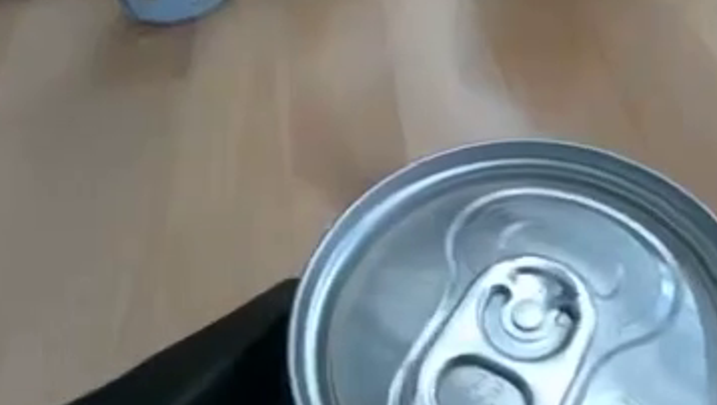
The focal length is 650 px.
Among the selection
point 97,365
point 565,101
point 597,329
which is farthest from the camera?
point 565,101

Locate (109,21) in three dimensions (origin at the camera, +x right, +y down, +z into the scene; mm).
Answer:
(-127, -94, 358)

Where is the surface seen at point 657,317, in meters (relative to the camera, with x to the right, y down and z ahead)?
(0.038, 0.015, 0.077)

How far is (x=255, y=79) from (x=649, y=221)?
248 millimetres

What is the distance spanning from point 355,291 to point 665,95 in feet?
0.749

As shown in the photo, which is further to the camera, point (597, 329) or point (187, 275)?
point (187, 275)

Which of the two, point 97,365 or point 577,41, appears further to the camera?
point 577,41

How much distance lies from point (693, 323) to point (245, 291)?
0.177 metres

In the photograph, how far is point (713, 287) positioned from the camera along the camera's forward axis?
7.8cm

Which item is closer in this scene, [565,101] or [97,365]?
[97,365]

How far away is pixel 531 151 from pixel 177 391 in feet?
0.183

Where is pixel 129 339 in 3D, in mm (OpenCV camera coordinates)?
(-74, 45, 228)

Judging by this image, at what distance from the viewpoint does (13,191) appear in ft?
0.933

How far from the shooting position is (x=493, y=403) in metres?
0.074

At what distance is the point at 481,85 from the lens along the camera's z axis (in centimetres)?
28.4

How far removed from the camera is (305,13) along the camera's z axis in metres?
0.339

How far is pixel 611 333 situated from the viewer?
0.076 metres

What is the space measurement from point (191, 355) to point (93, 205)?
0.211 meters

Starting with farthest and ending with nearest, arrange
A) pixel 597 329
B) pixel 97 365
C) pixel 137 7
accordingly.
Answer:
pixel 137 7 > pixel 97 365 > pixel 597 329

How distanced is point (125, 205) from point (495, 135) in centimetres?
14.9

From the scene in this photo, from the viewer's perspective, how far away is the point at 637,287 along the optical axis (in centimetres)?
7.9

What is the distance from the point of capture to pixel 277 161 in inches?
10.71

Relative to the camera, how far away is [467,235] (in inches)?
3.43
